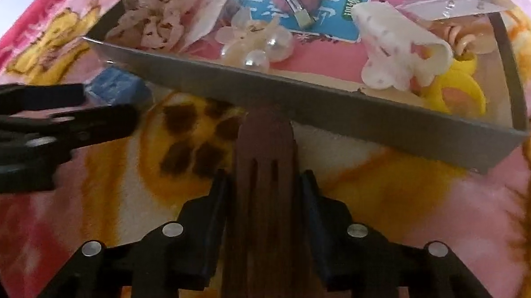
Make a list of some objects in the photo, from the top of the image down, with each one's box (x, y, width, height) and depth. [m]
1. white hair claw clip: [351, 2, 102, 89], 0.116 m
2. yellow hair tie: [422, 57, 64, 59], 0.130 m

